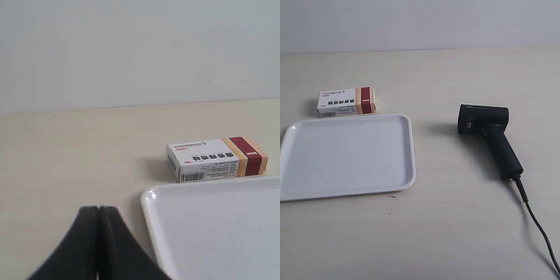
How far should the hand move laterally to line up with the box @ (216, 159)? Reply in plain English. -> Lining my fingers up with the box @ (216, 159) takes a sideways move of 0.158 m to the right.
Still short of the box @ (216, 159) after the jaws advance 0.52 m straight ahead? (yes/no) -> no
